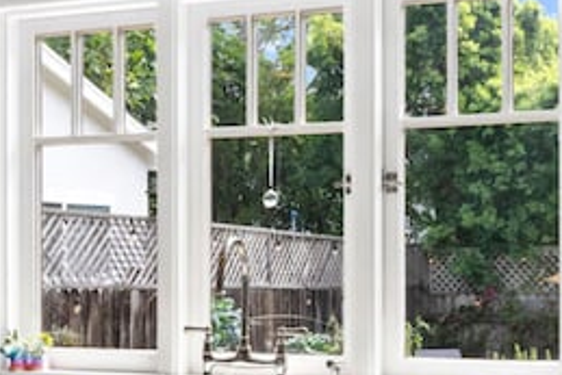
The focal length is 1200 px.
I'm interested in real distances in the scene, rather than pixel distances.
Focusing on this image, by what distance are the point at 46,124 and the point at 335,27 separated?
940 millimetres

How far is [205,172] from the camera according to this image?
11.0 ft

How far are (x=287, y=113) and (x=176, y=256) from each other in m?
0.50

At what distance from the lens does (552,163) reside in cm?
300

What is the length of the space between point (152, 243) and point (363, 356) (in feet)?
2.36

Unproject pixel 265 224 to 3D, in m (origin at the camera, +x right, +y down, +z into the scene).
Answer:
(-0.04, 0.10, 3.28)

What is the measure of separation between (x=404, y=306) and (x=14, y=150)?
1.28 meters

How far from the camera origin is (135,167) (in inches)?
137

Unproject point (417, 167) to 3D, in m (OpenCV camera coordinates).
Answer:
(0.35, -0.05, 3.13)

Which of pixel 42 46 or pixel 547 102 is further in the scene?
pixel 42 46

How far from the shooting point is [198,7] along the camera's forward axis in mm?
3380

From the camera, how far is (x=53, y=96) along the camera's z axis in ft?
11.8

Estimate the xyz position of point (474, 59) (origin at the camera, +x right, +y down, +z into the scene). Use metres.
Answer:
(0.49, -0.32, 3.10)

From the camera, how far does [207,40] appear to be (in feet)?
11.1

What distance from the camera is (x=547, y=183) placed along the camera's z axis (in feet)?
9.83

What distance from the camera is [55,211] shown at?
11.7 feet

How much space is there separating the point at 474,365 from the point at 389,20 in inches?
36.1

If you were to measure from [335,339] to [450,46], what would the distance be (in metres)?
0.82

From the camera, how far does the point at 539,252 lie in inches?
118
